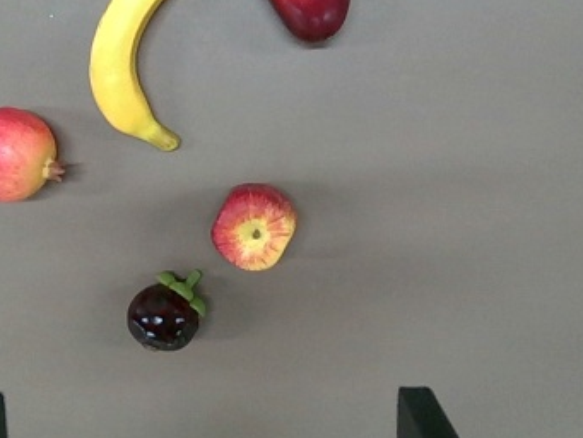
[request] Which appears later when sweeping across the photo from left to right, the pinkish-red round fruit at (x=5, y=147) or the apple at (x=255, y=219)?
[reply] The apple.
[request] A person stands across from the camera looking straight at it. To that person, is the apple at (x=255, y=219) on the left or right side of the small dark purple fruit at (x=164, y=310)?
[reply] Left.
[request] Rotating the image by a half turn, which half holds the small dark purple fruit at (x=164, y=310), left or right?
[reply] Right.
[request] Would turning the camera right reduce the error in centring the pinkish-red round fruit at (x=5, y=147)?
[reply] No.
